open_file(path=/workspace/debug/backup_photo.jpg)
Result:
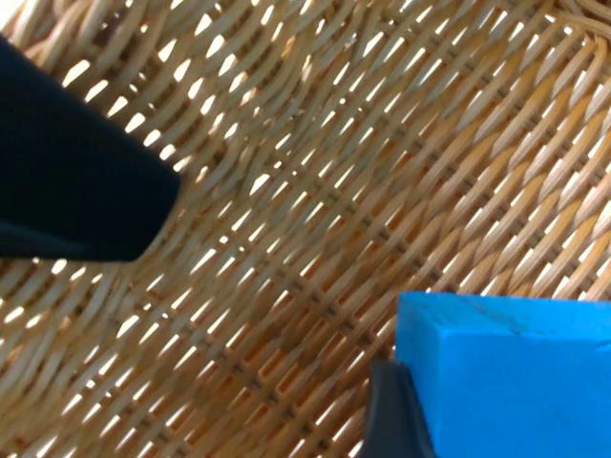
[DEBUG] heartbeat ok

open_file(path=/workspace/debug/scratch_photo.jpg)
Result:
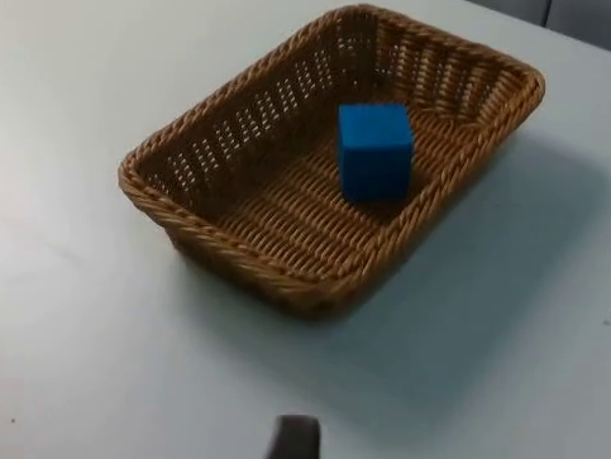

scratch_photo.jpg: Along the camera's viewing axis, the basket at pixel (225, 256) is 471 mm out.
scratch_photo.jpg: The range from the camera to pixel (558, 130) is 655 mm.
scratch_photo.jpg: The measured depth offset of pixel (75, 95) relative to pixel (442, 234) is 118 mm.
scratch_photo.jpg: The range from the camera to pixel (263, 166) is 608 mm.
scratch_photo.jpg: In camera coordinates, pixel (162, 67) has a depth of 721 mm.
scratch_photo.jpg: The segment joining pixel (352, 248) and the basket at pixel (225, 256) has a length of 110 mm.
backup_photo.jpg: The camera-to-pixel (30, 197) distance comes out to 101 mm.
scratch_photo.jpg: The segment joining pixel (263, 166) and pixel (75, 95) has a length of 202 mm.
